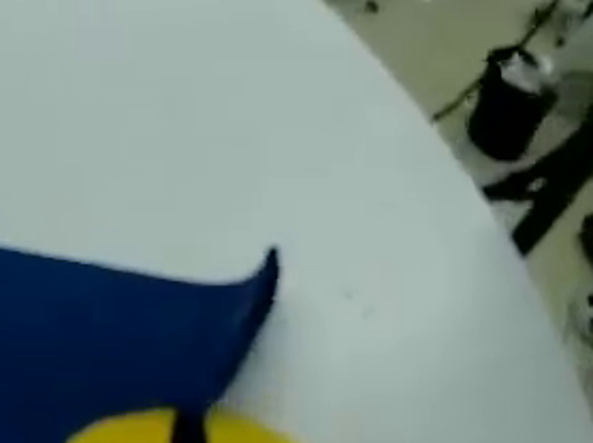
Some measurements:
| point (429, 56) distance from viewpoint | 1681 mm |
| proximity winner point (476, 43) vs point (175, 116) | point (175, 116) |
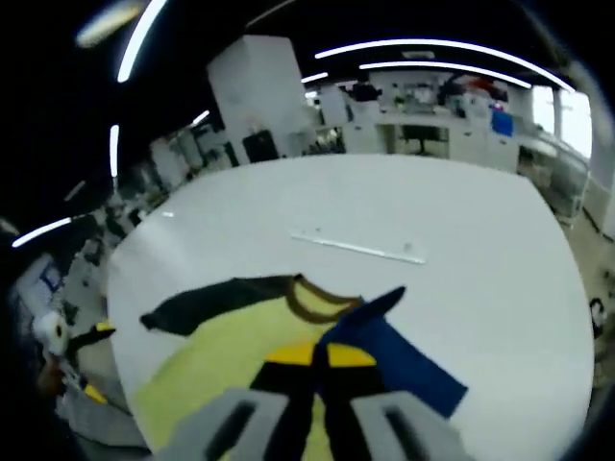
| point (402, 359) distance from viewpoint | 208 mm |
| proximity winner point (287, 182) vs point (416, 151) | point (287, 182) |
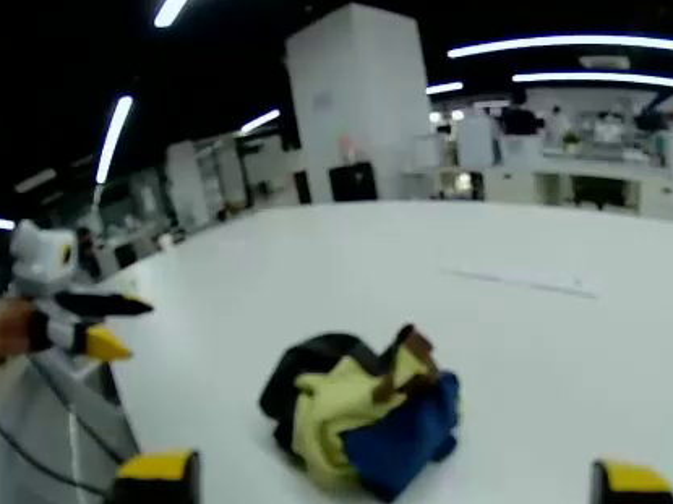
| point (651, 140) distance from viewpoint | 3362 mm |
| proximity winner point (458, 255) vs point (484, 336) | point (484, 336) |
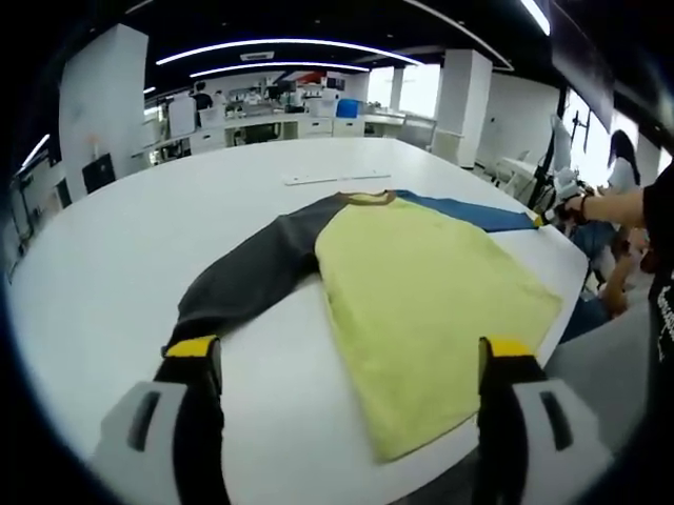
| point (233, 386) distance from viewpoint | 155 mm |
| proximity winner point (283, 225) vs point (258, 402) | point (258, 402) |
